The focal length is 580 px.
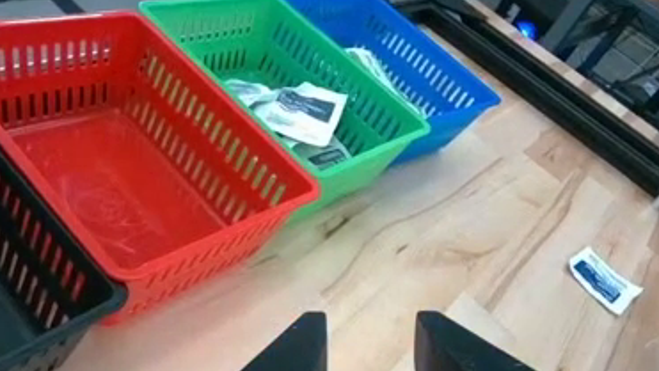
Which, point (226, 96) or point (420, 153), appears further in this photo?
point (420, 153)

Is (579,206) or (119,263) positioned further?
(579,206)

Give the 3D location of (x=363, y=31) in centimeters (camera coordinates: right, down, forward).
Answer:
(2.8, -12.8, 49.6)

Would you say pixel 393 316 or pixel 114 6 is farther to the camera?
pixel 114 6

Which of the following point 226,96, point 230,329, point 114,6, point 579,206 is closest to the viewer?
point 230,329

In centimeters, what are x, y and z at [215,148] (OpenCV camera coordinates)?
(-5.9, -1.9, 30.3)

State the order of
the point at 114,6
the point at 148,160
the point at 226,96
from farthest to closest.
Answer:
the point at 114,6 > the point at 148,160 > the point at 226,96

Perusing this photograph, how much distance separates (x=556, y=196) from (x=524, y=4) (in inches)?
82.34

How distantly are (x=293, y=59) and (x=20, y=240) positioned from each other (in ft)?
0.776

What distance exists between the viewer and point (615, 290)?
41.6 cm

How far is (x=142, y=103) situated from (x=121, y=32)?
3.9 cm

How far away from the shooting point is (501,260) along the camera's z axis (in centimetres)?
39.1

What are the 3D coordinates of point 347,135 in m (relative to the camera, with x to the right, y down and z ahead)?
(0.012, -0.032, 0.391)

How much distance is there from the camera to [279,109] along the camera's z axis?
14.30 inches

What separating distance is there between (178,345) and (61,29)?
0.167m

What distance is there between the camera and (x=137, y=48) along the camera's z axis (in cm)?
32.2

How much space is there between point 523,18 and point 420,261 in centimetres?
225.0

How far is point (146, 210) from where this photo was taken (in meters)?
0.294

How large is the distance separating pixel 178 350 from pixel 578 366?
9.48 inches

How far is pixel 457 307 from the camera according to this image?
1.103ft

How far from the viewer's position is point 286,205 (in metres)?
0.254

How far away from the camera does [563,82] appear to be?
0.650m

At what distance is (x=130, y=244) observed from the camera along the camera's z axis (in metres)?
0.273
